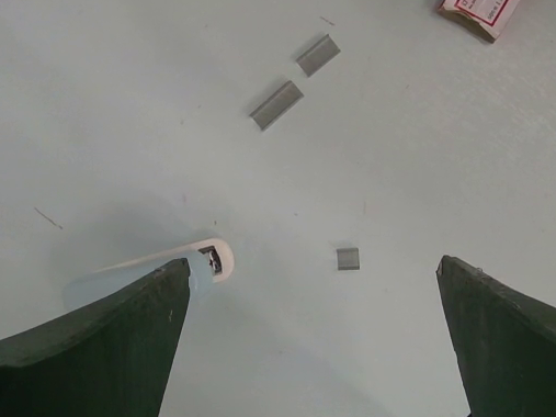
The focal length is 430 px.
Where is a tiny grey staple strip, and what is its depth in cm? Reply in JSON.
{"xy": [287, 94], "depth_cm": 27.7}
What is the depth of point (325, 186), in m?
0.28
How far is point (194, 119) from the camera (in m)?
0.28
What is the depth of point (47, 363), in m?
0.07
